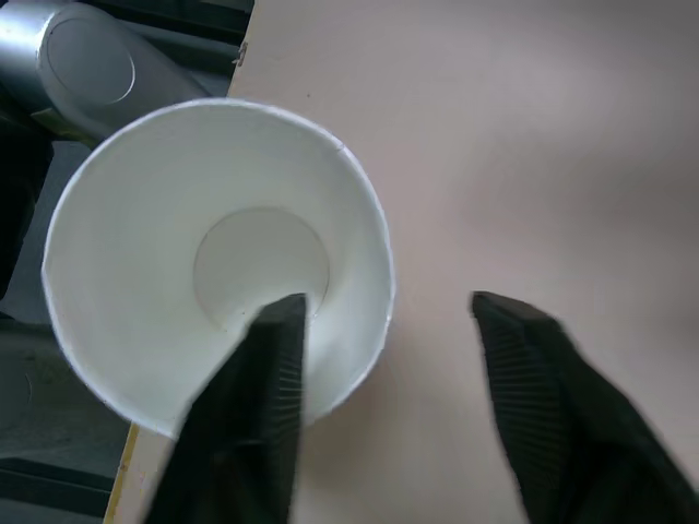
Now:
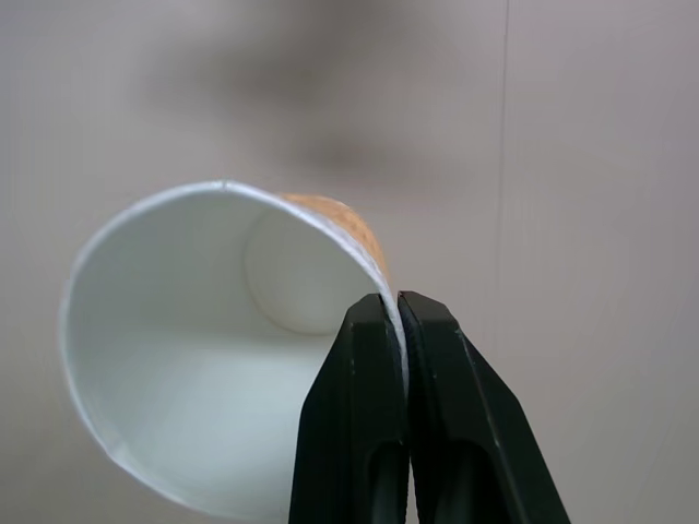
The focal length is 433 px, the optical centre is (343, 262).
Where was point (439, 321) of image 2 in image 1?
on the gripper
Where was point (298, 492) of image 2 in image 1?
on the gripper
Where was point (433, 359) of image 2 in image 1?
on the gripper
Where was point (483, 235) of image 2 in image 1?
out of view
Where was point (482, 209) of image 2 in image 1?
out of view
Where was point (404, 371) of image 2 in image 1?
on the gripper
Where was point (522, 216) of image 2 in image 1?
out of view
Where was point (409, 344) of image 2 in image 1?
on the gripper
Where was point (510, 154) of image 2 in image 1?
out of view
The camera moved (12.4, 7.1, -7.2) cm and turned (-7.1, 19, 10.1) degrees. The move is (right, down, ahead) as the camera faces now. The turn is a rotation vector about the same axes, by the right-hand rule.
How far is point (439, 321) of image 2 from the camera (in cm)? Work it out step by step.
Match in image 1: it moves with the camera, so can't triangulate
Estimated depth ~ 7.5 cm
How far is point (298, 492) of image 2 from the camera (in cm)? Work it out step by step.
Match in image 1: it moves with the camera, so can't triangulate
Estimated depth ~ 5.7 cm
